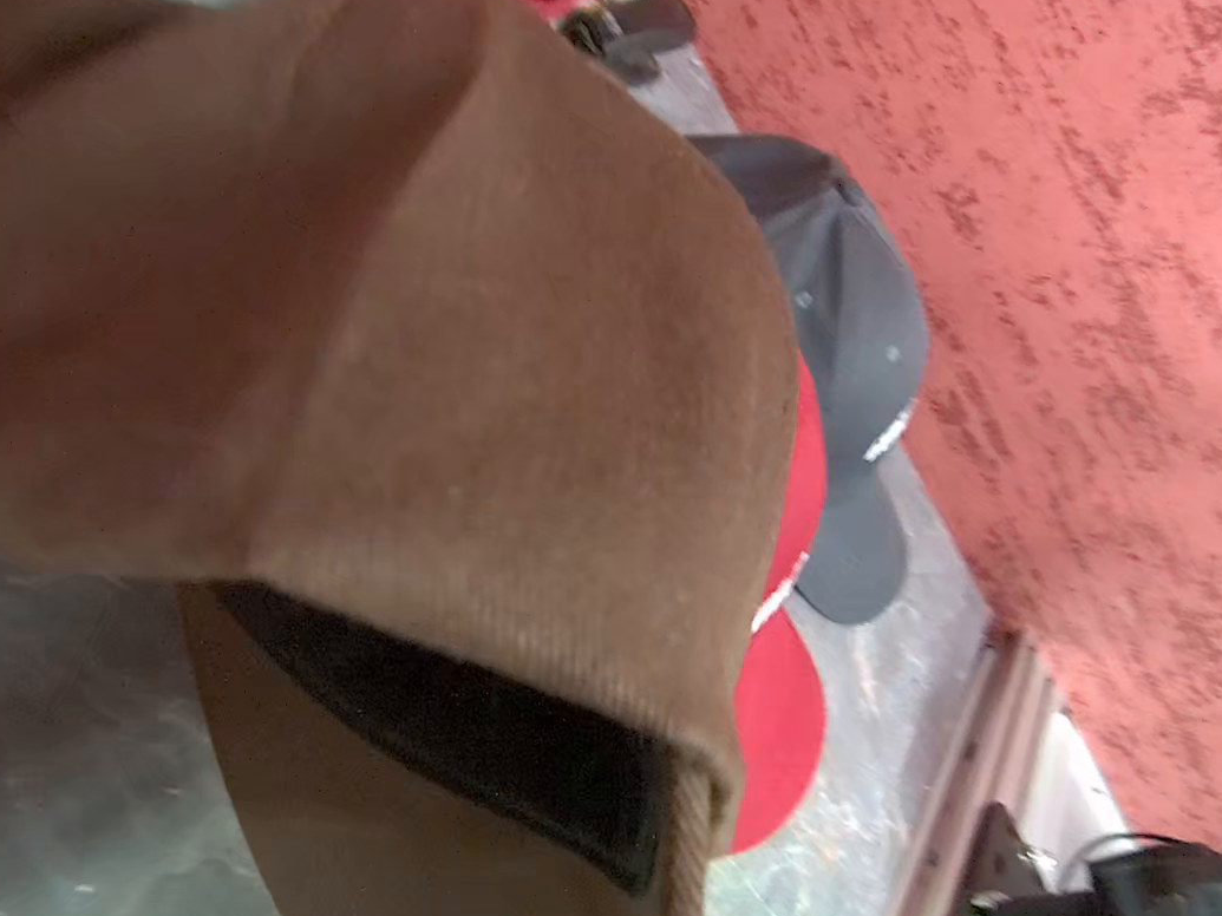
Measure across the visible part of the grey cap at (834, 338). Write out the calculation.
True span ≈ 26.0 cm
Endpoints: (789, 139), (894, 598)
Span in pixels = sqrt((894 - 789)^2 + (598 - 139)^2) = 471 px
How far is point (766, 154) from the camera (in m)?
0.420
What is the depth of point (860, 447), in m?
0.409
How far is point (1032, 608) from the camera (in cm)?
68.7
